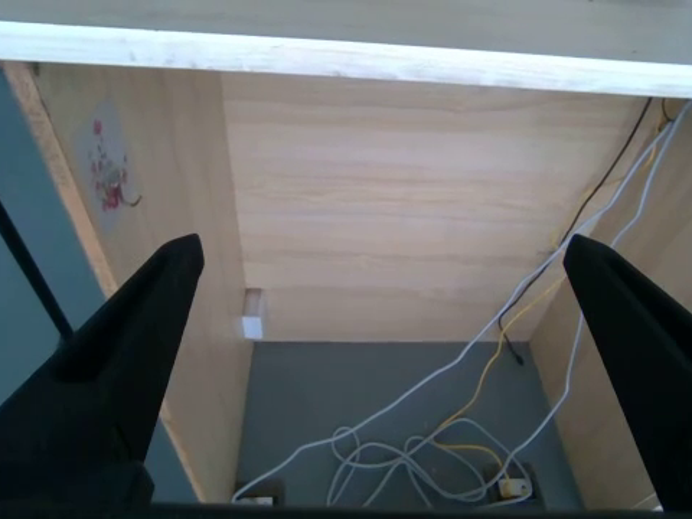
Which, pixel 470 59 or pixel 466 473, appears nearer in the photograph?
pixel 470 59

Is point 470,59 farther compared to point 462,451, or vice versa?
point 462,451

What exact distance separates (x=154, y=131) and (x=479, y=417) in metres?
0.95

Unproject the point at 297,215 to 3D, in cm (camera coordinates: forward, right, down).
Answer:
(92.6, -9.1, -8.2)

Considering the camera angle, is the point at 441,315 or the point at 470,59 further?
the point at 441,315

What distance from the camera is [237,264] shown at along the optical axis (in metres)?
0.94

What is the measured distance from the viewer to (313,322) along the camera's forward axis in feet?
3.80

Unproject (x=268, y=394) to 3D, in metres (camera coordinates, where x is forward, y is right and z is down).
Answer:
(1.116, -0.176, 0.312)

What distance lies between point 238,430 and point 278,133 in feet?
2.02

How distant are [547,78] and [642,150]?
2.323 feet

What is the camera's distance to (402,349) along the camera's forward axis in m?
1.21

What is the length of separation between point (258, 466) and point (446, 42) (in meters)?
0.97

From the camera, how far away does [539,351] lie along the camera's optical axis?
1.19 metres

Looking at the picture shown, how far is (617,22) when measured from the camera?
29.3cm

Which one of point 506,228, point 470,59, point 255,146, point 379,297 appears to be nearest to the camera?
point 470,59

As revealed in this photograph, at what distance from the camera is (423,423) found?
109.4cm

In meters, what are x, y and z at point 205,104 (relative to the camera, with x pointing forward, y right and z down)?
(0.653, -0.187, -0.206)

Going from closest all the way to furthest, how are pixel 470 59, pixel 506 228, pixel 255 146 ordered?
1. pixel 470 59
2. pixel 255 146
3. pixel 506 228

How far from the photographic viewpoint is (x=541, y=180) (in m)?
0.90

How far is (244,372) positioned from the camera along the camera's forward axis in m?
1.07

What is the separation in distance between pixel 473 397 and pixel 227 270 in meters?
0.66

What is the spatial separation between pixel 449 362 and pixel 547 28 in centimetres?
100.8

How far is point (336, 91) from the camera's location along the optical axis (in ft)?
2.48
